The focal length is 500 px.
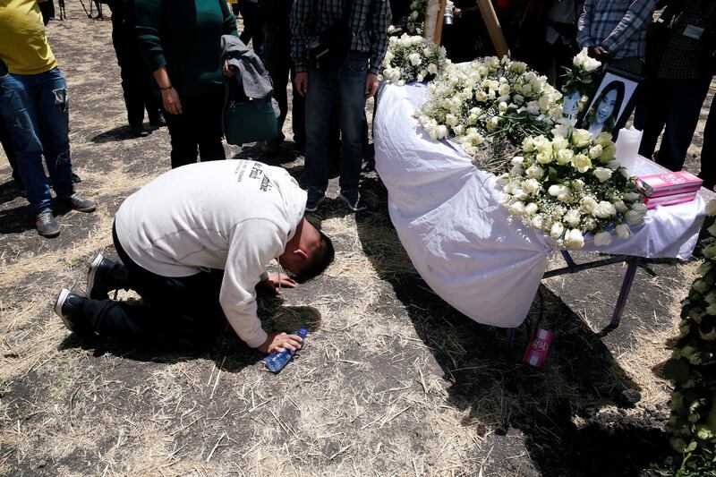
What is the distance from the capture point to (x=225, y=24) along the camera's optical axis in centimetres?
356

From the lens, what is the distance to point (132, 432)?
240 centimetres

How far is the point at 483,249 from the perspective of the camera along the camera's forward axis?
2598 millimetres

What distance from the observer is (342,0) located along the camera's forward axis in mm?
3582

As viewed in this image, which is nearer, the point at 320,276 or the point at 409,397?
the point at 409,397

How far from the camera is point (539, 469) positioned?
228 centimetres

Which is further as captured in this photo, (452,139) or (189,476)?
(452,139)

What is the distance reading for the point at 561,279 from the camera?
11.7 ft

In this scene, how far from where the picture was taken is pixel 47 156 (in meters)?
4.02

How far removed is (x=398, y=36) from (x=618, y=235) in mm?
3636

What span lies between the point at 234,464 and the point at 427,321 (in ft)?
4.67

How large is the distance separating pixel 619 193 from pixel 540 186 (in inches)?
13.8

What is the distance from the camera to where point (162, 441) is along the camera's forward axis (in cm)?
237

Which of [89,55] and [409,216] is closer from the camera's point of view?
[409,216]

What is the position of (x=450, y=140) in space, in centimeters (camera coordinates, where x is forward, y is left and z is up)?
(318, -59, 62)

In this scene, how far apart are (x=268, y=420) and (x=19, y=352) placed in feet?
5.06

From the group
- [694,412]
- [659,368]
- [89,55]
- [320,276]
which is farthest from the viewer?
[89,55]

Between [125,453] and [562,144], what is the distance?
257 centimetres

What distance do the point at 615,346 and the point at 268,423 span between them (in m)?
2.10

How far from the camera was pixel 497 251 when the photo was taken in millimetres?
2533

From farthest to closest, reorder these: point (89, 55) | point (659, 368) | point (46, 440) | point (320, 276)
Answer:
point (89, 55) > point (320, 276) > point (659, 368) > point (46, 440)

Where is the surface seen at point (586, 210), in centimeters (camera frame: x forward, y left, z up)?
(228, -105, 13)

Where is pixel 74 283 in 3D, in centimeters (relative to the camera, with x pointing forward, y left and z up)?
(338, 193, -30)
